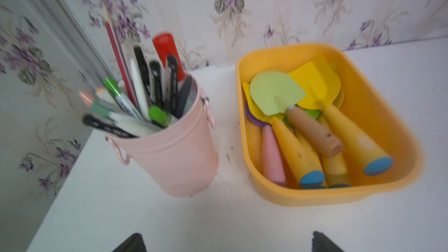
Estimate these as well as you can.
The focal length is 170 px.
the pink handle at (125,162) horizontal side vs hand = left
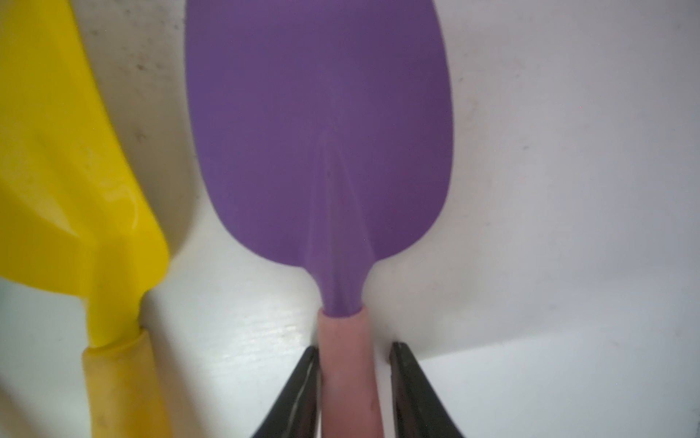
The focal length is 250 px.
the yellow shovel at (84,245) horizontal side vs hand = left
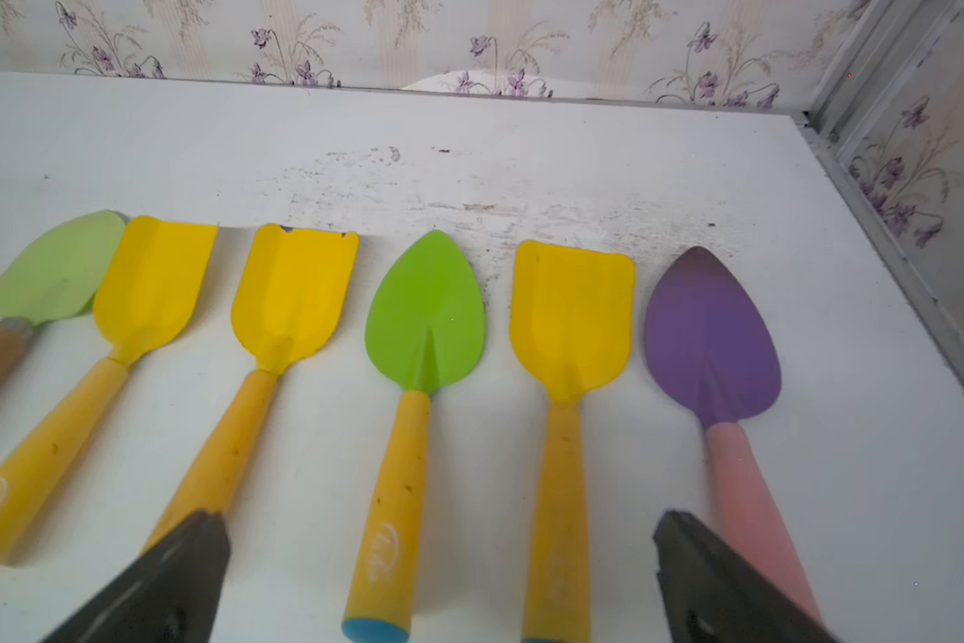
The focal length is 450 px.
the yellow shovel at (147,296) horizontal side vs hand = left
